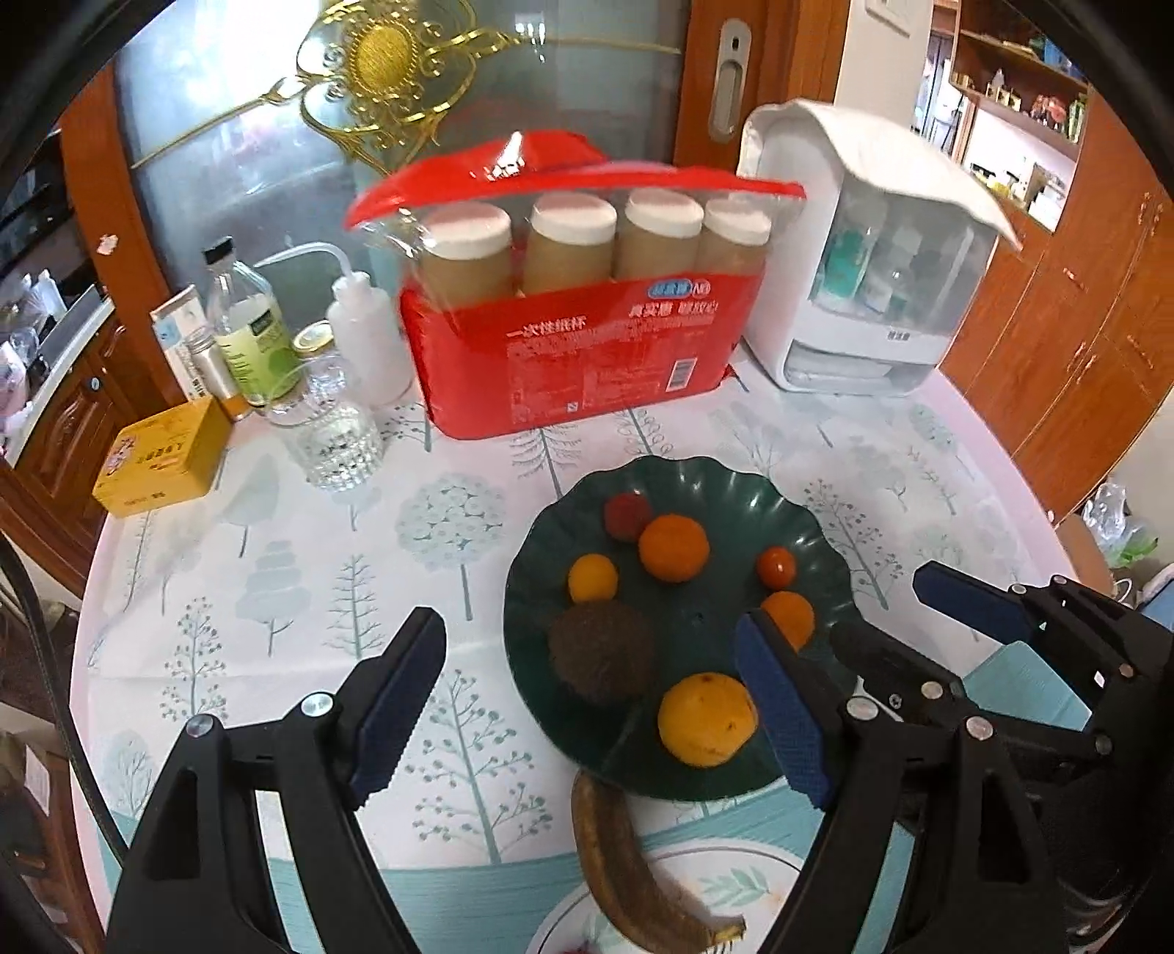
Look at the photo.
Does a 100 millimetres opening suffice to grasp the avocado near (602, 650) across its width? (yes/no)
Yes.
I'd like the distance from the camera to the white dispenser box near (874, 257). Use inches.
Approximately 12.8 inches.
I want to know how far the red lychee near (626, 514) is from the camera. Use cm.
Approximately 30.6 centimetres.
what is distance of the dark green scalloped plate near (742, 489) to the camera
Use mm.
Approximately 333 millimetres.
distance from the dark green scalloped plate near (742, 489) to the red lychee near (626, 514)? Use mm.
Approximately 98 millimetres.
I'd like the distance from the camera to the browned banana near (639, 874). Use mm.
Approximately 174 millimetres.
